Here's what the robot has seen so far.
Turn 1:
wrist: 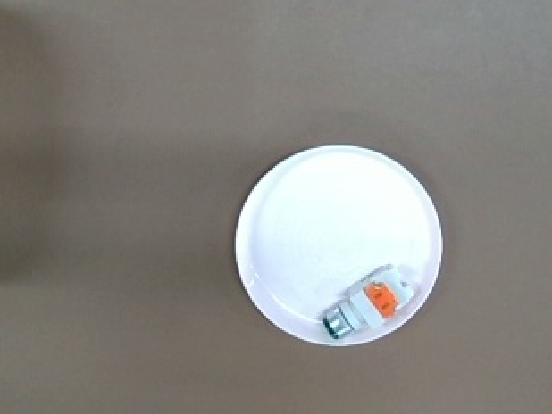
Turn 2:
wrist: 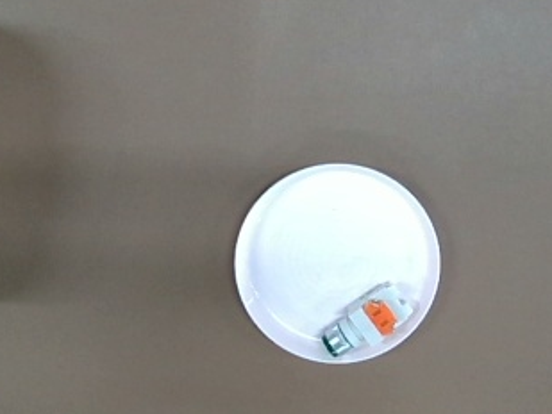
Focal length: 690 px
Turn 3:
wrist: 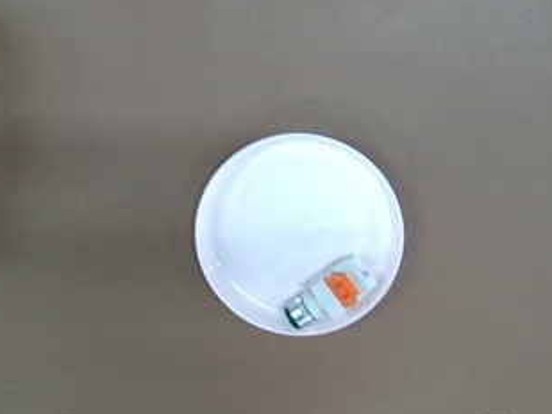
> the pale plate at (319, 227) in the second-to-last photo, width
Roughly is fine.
~19 cm.
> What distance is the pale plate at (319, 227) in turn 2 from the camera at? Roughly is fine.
~63 cm.
